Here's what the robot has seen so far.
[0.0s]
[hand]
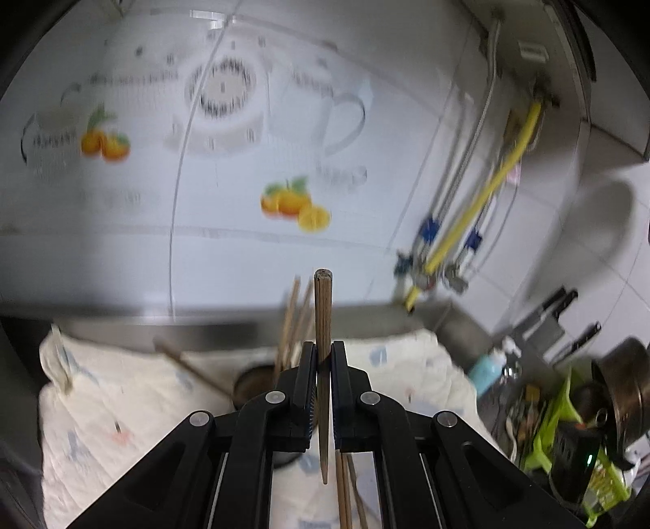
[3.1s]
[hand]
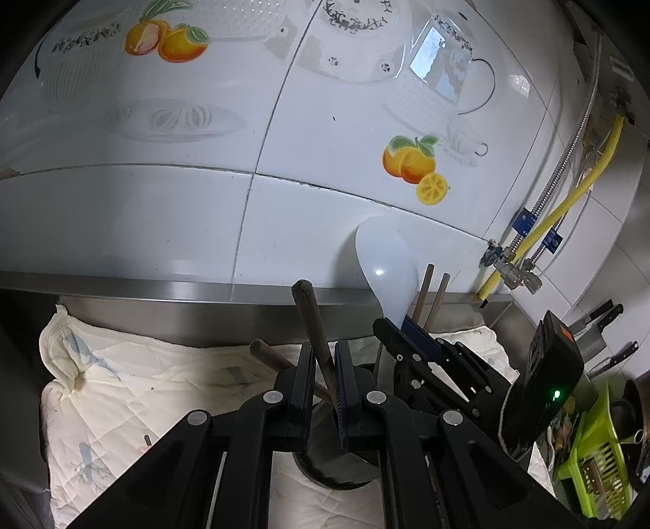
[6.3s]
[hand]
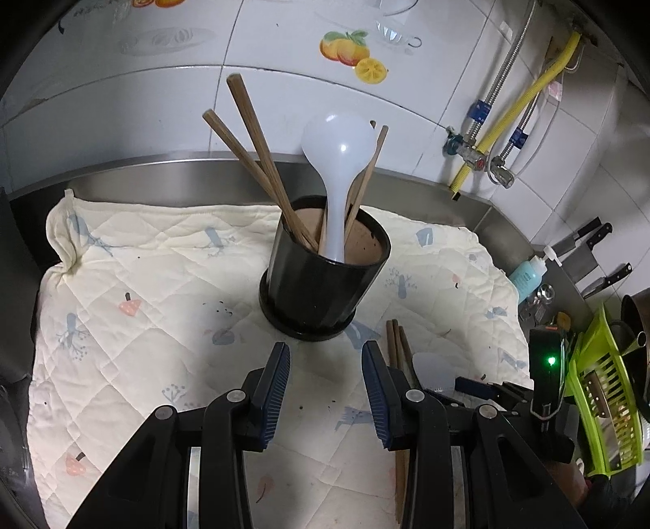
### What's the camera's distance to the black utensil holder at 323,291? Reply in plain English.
0.206 m or so.

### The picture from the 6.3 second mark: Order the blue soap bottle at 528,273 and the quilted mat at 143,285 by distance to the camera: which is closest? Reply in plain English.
It's the quilted mat.

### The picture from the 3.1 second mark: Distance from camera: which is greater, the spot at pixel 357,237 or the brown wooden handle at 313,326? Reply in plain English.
The more distant is the spot at pixel 357,237.

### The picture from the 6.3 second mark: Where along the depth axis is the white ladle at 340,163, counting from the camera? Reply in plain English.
Its depth is about 0.222 m.

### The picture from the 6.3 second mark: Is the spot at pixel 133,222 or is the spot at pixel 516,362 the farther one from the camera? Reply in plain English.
That would be the spot at pixel 516,362.

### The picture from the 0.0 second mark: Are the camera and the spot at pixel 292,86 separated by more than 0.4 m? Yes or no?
no

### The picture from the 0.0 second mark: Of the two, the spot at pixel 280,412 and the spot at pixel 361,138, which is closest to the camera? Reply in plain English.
The spot at pixel 280,412, it seems.

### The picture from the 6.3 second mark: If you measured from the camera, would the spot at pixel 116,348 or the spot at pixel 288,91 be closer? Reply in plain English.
Closer: the spot at pixel 116,348

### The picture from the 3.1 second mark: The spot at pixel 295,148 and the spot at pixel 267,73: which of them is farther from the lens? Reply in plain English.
That would be the spot at pixel 295,148.

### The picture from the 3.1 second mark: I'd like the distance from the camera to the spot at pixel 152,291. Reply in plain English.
0.184 m.

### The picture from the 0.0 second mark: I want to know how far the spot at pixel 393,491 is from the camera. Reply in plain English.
0.042 m.

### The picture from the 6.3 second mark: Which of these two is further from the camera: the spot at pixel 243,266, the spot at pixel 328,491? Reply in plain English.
The spot at pixel 243,266 sits farther back.

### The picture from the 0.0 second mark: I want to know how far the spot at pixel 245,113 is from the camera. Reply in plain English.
Close to 0.205 m.

